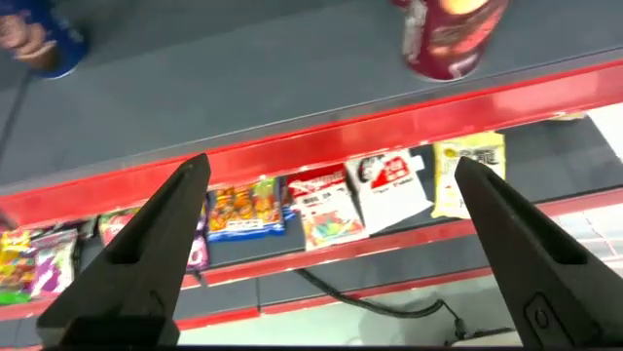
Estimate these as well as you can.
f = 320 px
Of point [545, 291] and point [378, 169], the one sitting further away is point [378, 169].
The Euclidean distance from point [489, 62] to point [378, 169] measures 384 mm.
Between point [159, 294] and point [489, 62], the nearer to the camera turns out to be point [159, 294].
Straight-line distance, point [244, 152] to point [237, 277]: 469 mm.
